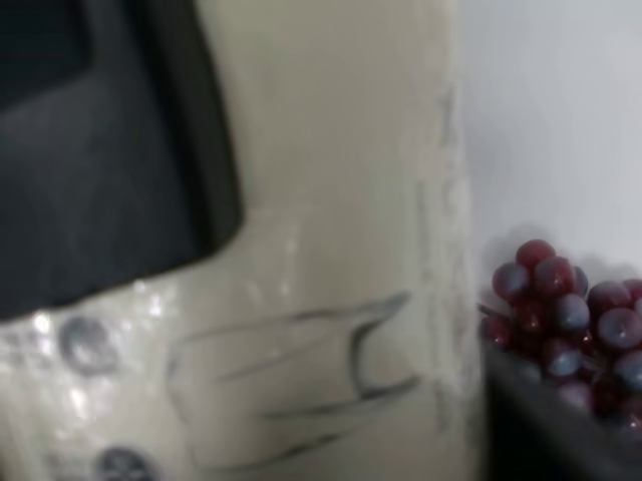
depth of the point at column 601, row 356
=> 0.280 meters
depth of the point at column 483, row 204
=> 0.340 meters
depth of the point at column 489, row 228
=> 0.336 meters
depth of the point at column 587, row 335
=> 0.282 meters
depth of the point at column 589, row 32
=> 0.350 meters
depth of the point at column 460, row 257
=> 0.332 meters
